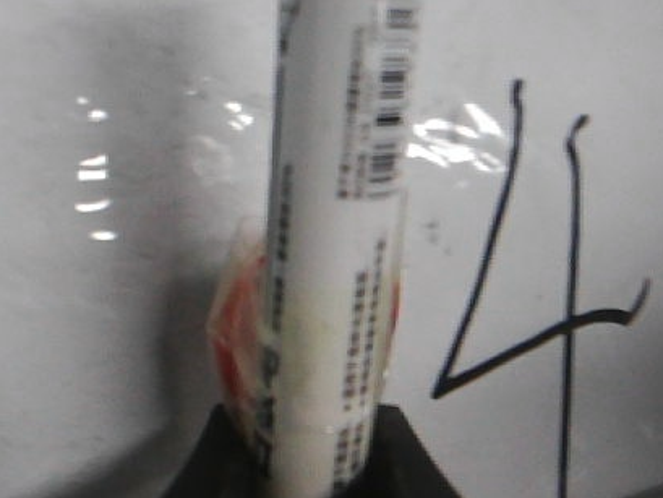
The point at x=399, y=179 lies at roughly 9.0 cm from the camera.
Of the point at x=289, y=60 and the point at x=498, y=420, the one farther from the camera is the point at x=498, y=420.
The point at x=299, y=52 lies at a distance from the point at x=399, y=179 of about 1.8 cm.
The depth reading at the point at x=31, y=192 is 11.5 cm.
